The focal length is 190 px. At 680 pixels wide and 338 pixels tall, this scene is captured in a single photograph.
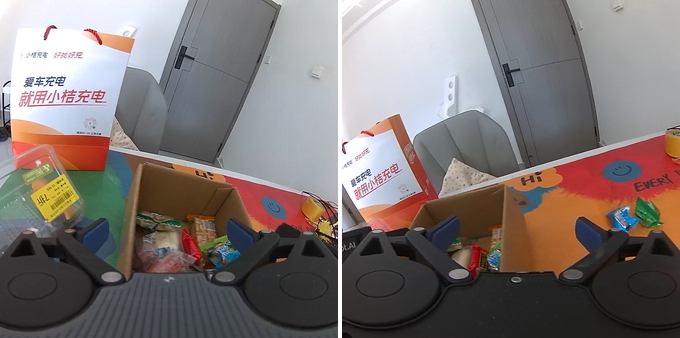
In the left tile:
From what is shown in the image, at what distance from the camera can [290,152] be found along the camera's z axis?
3.623ft

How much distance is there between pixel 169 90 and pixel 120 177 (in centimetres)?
153.9

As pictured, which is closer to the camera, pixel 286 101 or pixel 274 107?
pixel 286 101

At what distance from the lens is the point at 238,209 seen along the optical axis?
0.268 m

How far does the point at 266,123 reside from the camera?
1.409 meters

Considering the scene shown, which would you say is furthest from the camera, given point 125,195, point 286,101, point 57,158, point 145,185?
point 286,101

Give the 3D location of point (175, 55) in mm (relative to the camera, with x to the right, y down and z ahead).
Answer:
(58, -1032, 1536)

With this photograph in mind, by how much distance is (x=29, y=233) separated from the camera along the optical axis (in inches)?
3.10

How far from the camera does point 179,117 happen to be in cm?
189.3

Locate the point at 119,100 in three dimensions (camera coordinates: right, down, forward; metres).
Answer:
(-0.219, -0.306, 0.803)

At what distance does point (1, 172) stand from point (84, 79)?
188 millimetres

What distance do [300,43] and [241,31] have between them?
60.5 centimetres

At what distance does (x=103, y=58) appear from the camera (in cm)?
25.6

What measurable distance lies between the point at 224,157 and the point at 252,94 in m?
0.734

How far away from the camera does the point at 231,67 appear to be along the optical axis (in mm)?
1623

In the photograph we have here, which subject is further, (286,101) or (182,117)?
(182,117)

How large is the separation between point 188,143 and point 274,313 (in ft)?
6.768

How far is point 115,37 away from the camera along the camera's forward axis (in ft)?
0.800

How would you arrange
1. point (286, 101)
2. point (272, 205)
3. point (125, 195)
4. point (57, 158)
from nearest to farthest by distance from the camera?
point (57, 158)
point (125, 195)
point (272, 205)
point (286, 101)

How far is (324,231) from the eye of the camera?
42.4 centimetres

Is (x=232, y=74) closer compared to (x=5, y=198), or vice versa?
(x=5, y=198)

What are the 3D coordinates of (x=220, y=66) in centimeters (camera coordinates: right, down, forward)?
(48.8, -97.5, 161.9)

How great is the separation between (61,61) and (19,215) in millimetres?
228
